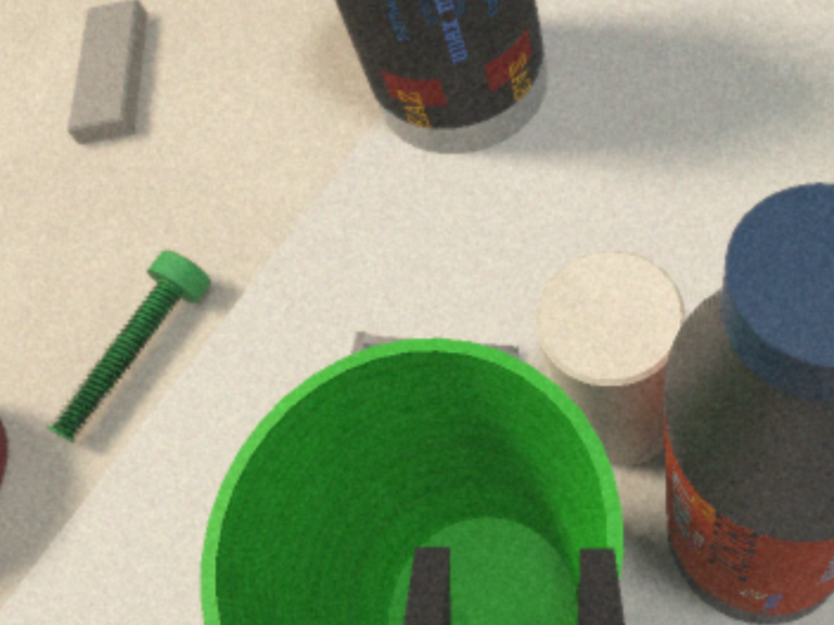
What left-right and up-down translation of the end effector aligns it with the cylinder at <612, 346>, leaving depth alone? Tell me briefly.
Shift 2.3 centimetres right and 0.9 centimetres up.
From the wrist camera, does the bolt show up left or right of the gripper? Tell me briefly.
Left!
How much approach distance remains between the fingertips and the bolt? Tell me briefly.
Approx. 13.9 centimetres.
What's the forward offset of the cylinder at <612, 346> from the fingertips along the tool axis? Tell me briefly.
7.0 centimetres.
how do i move the hand so it points straight at the bottle at <799, 398>, left/right and up/down
Tell me briefly.
Go 4.3 centimetres right and 4.0 centimetres up.
